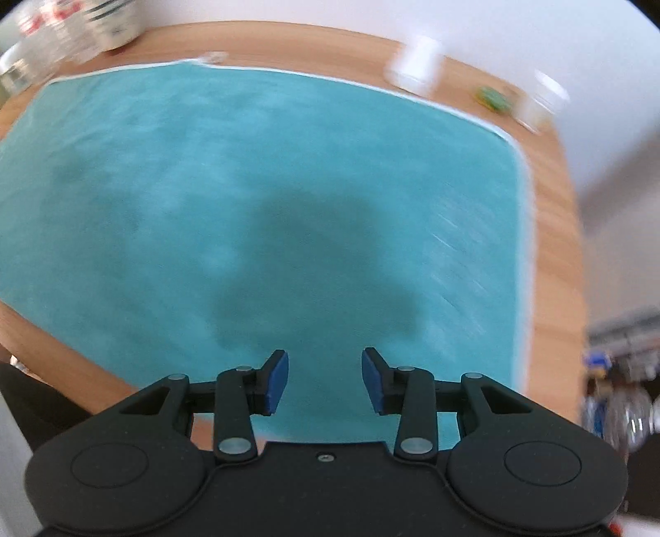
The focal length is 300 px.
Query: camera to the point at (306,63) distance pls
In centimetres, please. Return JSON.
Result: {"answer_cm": 30.4}
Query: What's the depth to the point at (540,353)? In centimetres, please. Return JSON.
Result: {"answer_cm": 22.2}
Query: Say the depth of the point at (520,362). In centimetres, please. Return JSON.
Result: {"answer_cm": 21.7}
